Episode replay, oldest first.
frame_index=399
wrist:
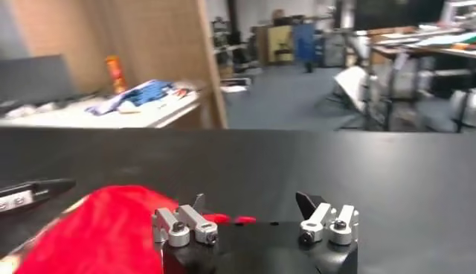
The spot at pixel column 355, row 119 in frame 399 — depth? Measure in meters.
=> 2.67 m.
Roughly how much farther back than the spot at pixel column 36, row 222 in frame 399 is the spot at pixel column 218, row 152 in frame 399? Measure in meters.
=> 0.15 m.
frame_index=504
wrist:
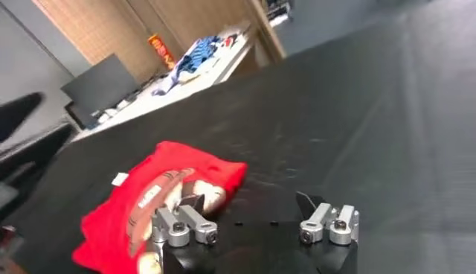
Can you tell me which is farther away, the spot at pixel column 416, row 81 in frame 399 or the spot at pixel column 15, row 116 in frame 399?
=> The spot at pixel column 416, row 81 in frame 399.
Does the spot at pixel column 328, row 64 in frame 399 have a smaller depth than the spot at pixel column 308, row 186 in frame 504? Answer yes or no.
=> No.
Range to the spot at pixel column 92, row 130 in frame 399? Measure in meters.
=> 0.81 m.
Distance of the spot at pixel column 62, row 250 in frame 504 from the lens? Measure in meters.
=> 0.41 m.
